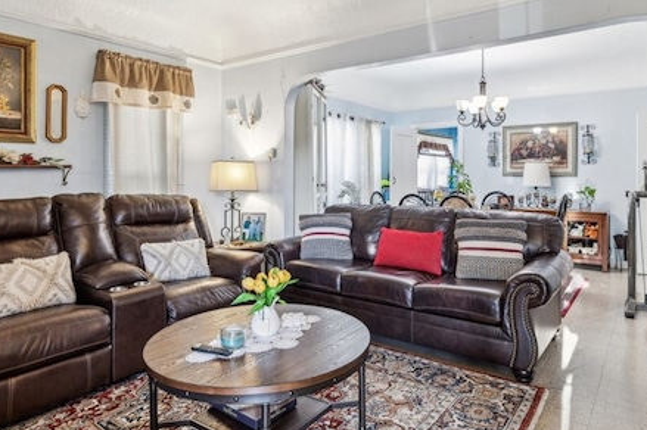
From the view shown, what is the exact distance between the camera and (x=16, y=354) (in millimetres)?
2331

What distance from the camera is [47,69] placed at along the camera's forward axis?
140 inches

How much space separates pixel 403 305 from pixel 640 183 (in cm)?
453

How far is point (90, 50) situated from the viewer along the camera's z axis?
3788mm

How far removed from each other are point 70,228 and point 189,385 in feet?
6.57

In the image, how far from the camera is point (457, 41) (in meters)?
3.33

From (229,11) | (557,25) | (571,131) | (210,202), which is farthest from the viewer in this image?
(571,131)

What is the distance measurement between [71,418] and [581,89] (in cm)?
669

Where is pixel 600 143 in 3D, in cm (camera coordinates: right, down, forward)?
(384, -100, 609)

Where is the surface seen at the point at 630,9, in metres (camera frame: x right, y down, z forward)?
(1.89, -1.27, 2.64)

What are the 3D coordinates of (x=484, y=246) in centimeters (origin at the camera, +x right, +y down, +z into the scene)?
(119, 23, 332)

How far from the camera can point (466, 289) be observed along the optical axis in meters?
2.94

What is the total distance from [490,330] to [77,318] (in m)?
2.41

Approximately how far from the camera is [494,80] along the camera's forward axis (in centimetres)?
619

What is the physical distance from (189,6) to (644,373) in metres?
4.47

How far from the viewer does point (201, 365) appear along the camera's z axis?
190 cm

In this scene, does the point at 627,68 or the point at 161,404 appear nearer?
the point at 161,404

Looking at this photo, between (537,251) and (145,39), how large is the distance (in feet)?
12.6

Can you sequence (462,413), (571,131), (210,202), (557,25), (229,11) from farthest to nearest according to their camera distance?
(571,131) > (210,202) > (229,11) > (557,25) > (462,413)

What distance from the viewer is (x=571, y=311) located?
4228 millimetres

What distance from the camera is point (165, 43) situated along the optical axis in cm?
431

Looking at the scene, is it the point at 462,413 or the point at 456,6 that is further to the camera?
the point at 456,6

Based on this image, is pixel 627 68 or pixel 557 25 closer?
pixel 557 25
